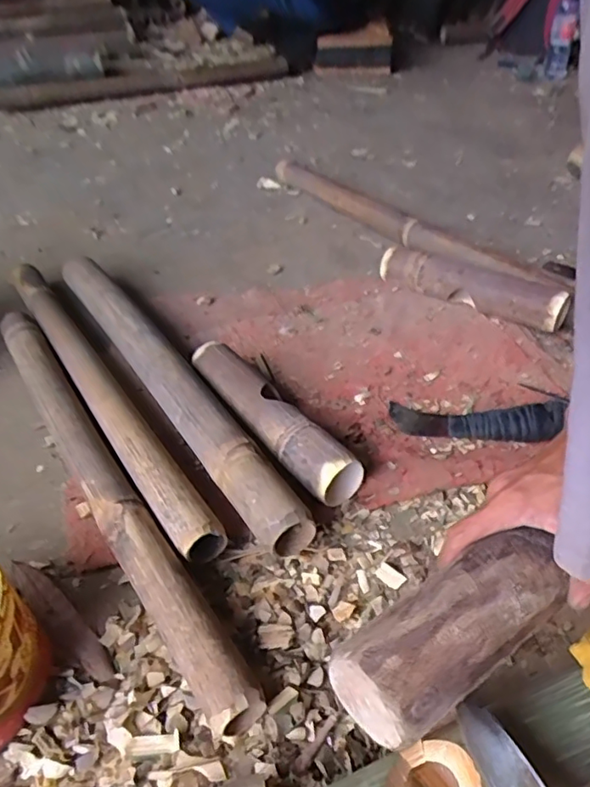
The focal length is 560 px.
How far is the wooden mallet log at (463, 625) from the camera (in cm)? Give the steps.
Edge pixels: (340, 703), (553, 541)
Actual size ≈ 16.2 cm
Size in pixels = √((553 - 340)² + (703 - 541)²) = 268 px
Distance from the camera = focal length × actual size / size in pixels = 560 × 16.2 / 268 = 33.9 cm
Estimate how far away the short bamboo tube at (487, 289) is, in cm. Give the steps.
Edge pixels: (381, 259), (566, 315)
Actual size ≈ 28.1 cm
Size in pixels = √((566 - 381)² + (315 - 259)²) = 193 px
Distance from the camera = focal length × actual size / size in pixels = 560 × 28.1 / 193 = 81.5 cm
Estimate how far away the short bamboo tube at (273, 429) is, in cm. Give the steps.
Edge pixels: (202, 344), (353, 496)
Actual size ≈ 24.1 cm
Size in pixels = √((353 - 202)² + (496 - 344)²) = 214 px
Distance from the camera = focal length × actual size / size in pixels = 560 × 24.1 / 214 = 63.1 cm
